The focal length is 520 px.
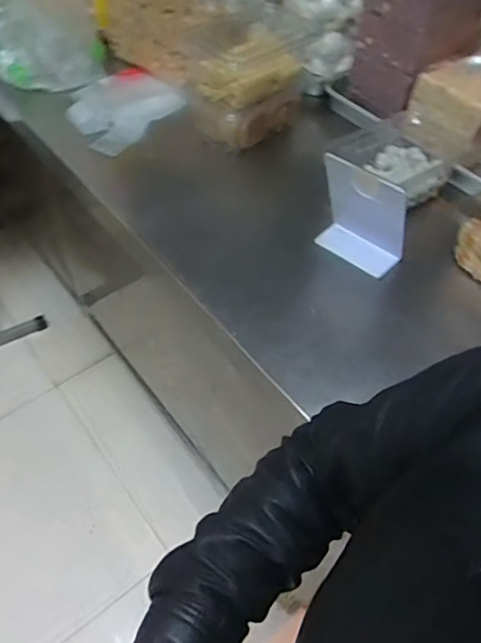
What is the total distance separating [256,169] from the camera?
902 millimetres

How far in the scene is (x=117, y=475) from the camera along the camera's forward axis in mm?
1409

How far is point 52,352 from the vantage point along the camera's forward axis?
160.5 centimetres

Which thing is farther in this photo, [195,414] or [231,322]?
[195,414]

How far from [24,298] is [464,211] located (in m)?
1.574

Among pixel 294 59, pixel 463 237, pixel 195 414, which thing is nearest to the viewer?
pixel 463 237

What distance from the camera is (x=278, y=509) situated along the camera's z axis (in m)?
0.372

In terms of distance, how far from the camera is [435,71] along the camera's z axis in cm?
85.1

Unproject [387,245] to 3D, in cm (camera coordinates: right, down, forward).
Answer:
(20.5, -10.5, 73.2)

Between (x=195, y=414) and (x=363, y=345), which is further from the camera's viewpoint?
(x=195, y=414)

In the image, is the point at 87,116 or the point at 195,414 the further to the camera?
the point at 195,414

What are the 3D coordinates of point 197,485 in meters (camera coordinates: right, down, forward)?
(-0.114, 0.436, 1.389)

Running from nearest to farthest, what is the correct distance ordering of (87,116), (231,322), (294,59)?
(231,322) → (294,59) → (87,116)

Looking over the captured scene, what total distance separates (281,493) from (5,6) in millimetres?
1001

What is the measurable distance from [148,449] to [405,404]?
1.227 metres

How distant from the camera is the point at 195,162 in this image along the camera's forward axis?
92.8cm

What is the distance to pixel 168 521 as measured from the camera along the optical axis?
1.342 metres

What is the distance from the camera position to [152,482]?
4.597 feet

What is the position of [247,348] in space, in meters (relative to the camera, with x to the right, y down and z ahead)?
(0.008, 0.032, 0.627)

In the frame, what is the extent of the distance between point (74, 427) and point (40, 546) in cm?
31.8

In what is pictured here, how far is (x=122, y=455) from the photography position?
1436 mm

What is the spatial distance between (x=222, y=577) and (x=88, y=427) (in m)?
1.205

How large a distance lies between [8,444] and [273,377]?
43.62 inches
